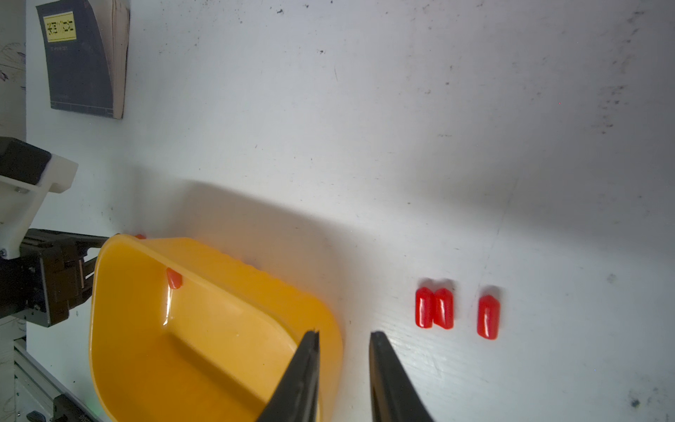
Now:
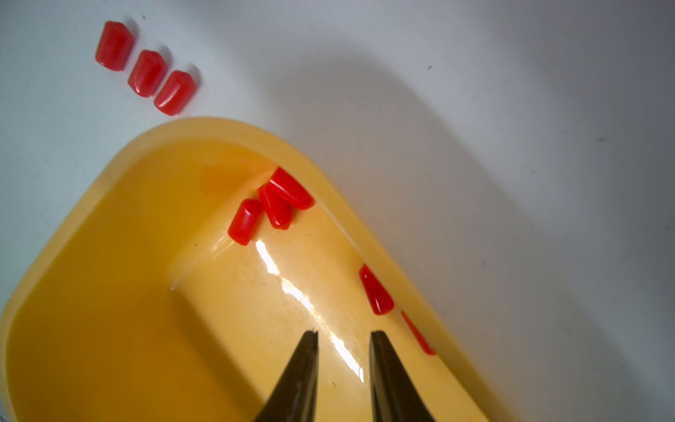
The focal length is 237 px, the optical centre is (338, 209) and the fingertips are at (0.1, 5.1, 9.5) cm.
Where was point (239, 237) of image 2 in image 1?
[177, 284]
